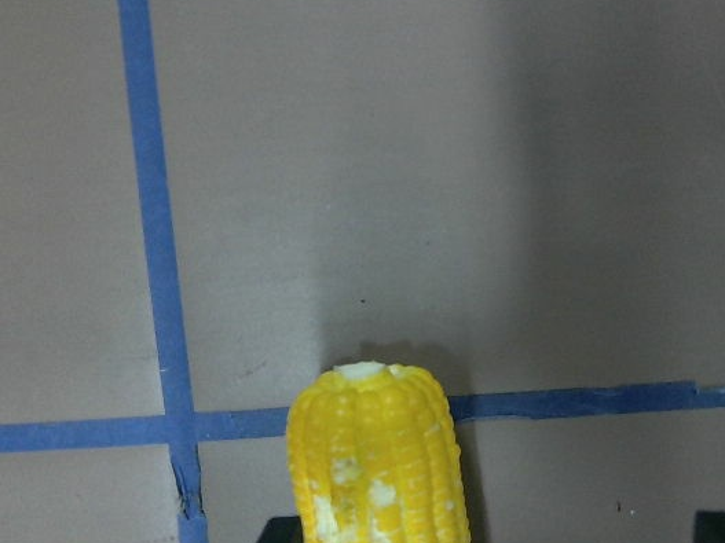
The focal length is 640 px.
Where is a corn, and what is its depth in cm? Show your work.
Pixel: (374, 450)
Edge pixels: (299, 510), (463, 489)
Size in the image = sqrt((463 - 299)**2 + (510 - 489)**2) = 165 px
Real size ~ 4.7 cm
Depth = focal length * real size / size in the image = 640 * 4.7 / 165 = 18.2 cm
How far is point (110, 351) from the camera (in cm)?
21.7
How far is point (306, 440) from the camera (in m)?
0.178
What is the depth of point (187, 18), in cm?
20.8
